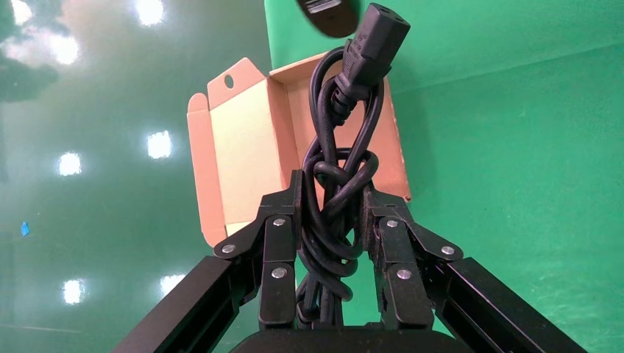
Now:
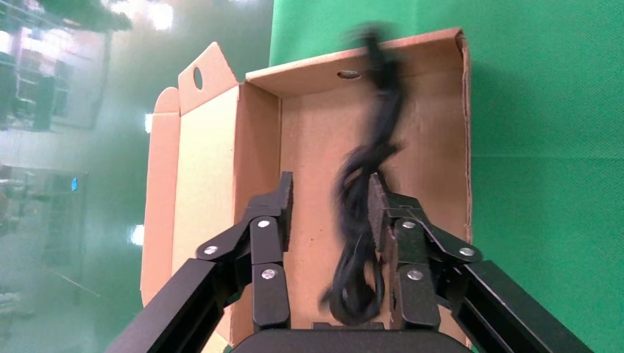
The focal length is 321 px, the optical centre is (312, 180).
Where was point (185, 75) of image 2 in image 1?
[215, 82]
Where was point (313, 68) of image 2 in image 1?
[309, 64]
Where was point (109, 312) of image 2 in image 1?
[168, 266]
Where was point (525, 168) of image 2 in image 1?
[416, 95]
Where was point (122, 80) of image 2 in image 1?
[147, 96]
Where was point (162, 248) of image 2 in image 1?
[214, 199]
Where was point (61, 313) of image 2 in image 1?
[116, 288]
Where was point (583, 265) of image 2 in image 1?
[445, 130]
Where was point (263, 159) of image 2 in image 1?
[284, 120]
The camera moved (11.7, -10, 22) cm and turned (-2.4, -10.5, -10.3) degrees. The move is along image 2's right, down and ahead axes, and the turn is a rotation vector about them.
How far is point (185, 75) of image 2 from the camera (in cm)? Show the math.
Match in image 1: (215, 82)
Lens distortion: small
Corrected for the turn = (215, 82) rotated by (2.4, 10.5, 10.3) degrees = (295, 60)
Disparity in x = 295 - 185 = 110 px
Pixels from centre = 295 - 312 = -17 px
Depth = (focal length * move right - pixels from centre * move ahead) / disparity = (321 * 11.7 - (-17) * 22) / 110 = (3755.7 - (-374)) / 110 = 4129.7 / 110 = 37.5 cm
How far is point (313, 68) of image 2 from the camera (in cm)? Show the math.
Match in image 1: (309, 64)
Lens distortion: small
Corrected for the turn = (309, 64) rotated by (2.4, 10.5, 10.3) degrees = (392, 53)
Disparity in x = 392 - 313 = 79 px
Pixels from centre = 392 - 312 = 80 px
Depth = (focal length * move right - pixels from centre * move ahead) / disparity = (321 * 11.7 - 80 * 22) / 79 = (3755.7 - 1760) / 79 = 1995.7 / 79 = 25.3 cm
